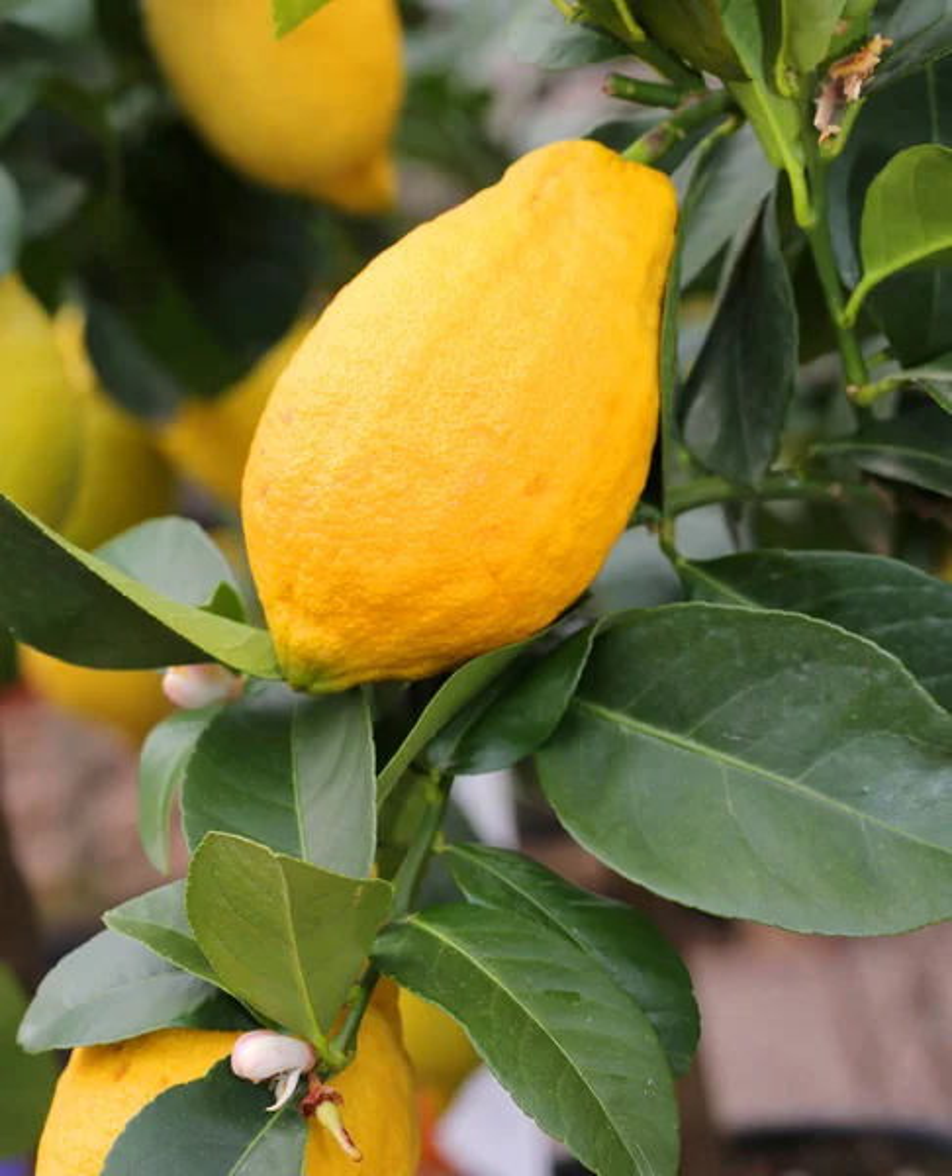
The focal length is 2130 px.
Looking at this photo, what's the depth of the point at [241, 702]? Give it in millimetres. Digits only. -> 352
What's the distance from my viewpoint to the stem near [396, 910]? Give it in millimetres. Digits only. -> 336
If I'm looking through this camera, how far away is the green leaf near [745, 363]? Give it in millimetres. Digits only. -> 354
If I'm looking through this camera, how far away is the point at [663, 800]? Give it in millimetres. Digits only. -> 323
